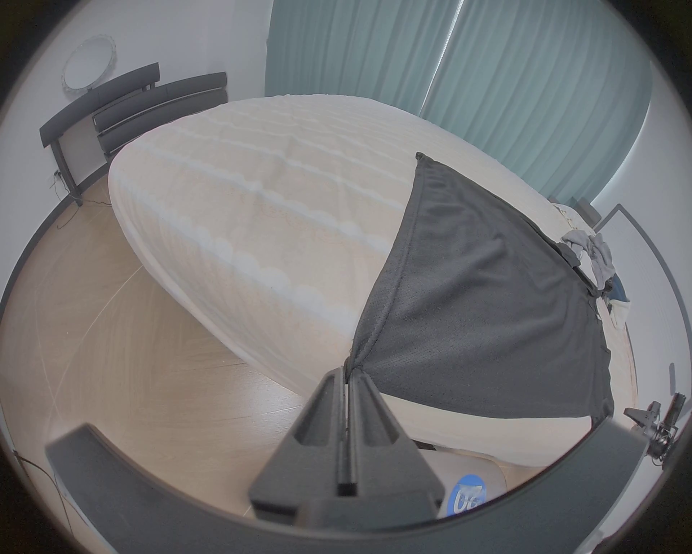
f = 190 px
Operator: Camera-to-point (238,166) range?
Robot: 18.9 centimeters
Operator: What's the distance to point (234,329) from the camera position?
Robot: 16.1 centimeters
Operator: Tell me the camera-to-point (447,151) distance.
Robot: 46.8 centimeters
